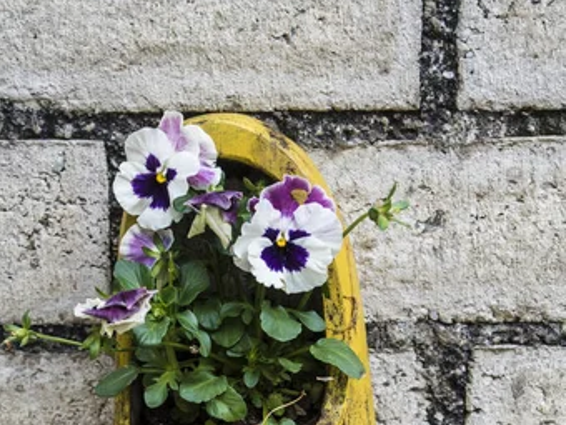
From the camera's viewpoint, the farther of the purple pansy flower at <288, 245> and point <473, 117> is point <473, 117>.
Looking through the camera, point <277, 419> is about 0.624 metres away.
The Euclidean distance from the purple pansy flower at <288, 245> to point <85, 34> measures 0.153 metres.
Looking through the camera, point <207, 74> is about 0.693 metres away.
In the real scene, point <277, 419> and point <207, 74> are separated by 0.158 metres, point to point.
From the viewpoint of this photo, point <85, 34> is 0.693 metres away.
